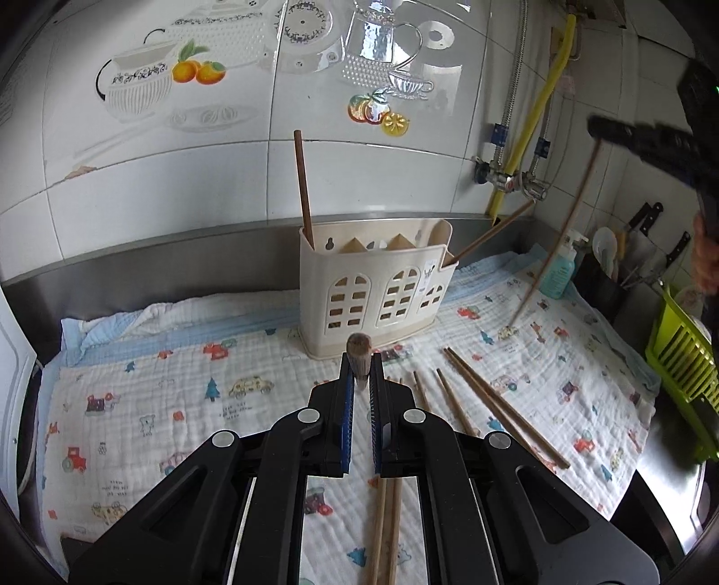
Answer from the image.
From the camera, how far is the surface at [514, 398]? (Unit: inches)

11.9

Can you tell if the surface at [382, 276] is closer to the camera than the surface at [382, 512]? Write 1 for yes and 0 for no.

0

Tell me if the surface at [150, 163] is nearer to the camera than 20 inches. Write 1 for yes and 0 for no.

1

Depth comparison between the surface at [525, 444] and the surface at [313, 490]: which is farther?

surface at [525, 444]

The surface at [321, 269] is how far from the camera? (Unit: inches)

9.7

